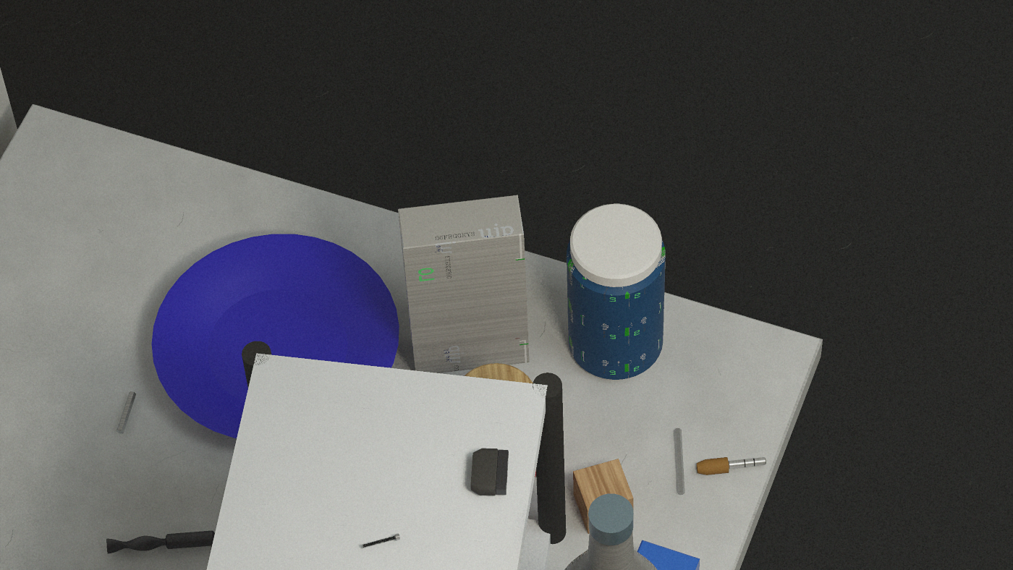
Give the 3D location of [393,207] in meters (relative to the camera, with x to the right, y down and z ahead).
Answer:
(-0.126, -0.086, 3.295)

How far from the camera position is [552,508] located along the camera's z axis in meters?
2.24

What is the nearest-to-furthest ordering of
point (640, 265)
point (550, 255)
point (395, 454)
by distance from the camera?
point (395, 454)
point (640, 265)
point (550, 255)

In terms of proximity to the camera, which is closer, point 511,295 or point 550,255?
point 511,295

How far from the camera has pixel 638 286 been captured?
7.433 ft

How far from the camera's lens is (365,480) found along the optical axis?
6.817ft

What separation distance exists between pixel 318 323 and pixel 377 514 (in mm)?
372

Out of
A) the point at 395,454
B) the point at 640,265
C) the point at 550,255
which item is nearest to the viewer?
the point at 395,454

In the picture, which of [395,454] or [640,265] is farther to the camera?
[640,265]

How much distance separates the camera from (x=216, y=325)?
2408 millimetres

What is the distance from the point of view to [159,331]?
2386 mm

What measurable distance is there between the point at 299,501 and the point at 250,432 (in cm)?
6.8

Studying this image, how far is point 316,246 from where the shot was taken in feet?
7.97

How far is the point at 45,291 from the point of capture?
2437mm

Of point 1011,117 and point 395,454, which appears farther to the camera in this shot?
point 1011,117

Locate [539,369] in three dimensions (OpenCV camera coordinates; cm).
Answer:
(2.6, 6.8, 238.0)

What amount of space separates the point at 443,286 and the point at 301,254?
0.20m

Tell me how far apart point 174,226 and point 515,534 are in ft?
1.81

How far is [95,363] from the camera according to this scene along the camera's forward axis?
2.40 meters

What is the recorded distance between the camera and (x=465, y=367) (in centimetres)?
237.8

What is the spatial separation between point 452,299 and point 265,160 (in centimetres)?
107.8

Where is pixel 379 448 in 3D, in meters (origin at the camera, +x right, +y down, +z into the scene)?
(-0.090, 0.115, 2.092)

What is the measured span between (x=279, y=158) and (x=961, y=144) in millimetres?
768
